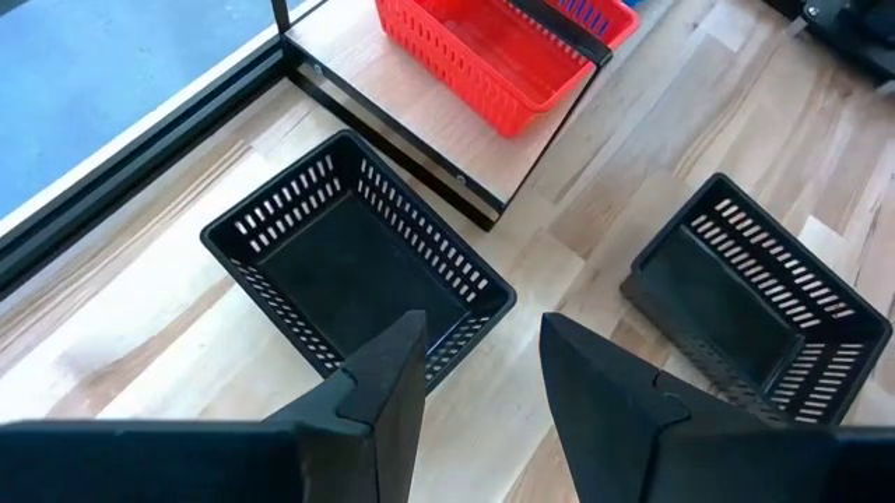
> How far is the black basket @ [355, 266] displaced sideways from the gripper fingers? I need it in inches.
Left: 3.1in
> Robot, how far forward along the approach axis is the black basket @ [355, 266] from your fingertips? I need it in inches.
8.0in
